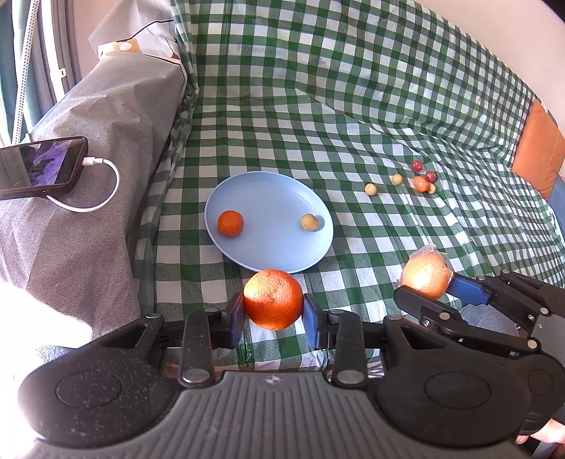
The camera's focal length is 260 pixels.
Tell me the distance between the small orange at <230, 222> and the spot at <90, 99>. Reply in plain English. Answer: distance from the small orange at <230, 222> to the spot at <90, 99> is roughly 282mm
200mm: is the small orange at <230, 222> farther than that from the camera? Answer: yes
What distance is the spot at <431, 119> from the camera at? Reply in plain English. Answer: The spot at <431, 119> appears at a camera distance of 706mm.
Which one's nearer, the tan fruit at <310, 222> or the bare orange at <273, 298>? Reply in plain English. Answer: Of the tan fruit at <310, 222> and the bare orange at <273, 298>, nearest the camera position is the bare orange.
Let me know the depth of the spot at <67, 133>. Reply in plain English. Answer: Relative to the camera, the spot at <67, 133> sits at a depth of 227mm.
